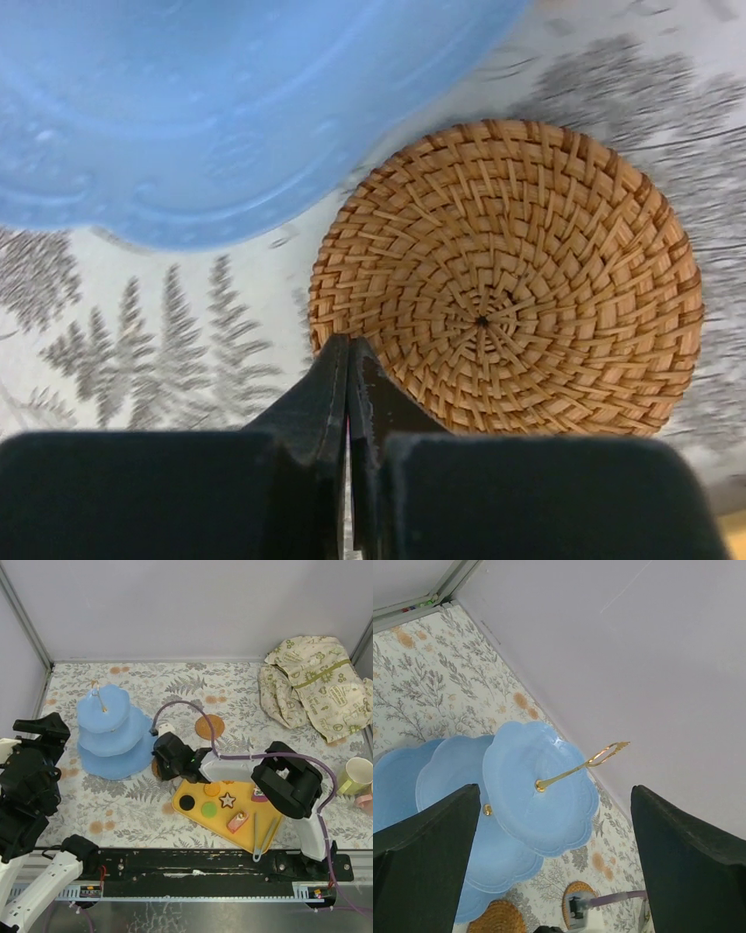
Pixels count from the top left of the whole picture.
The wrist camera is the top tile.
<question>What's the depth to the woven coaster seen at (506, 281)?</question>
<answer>That's 13.8 centimeters.</answer>
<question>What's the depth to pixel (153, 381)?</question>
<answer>That's 17.8 centimeters.</answer>
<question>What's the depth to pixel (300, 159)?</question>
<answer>That's 14.1 centimeters.</answer>
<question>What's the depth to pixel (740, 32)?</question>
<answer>That's 12.8 centimeters.</answer>
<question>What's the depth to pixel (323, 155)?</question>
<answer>That's 13.9 centimeters.</answer>
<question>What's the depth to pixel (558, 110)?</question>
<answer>That's 13.9 centimeters.</answer>
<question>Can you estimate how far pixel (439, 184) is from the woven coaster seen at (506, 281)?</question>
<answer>I'd say 3.2 centimeters.</answer>
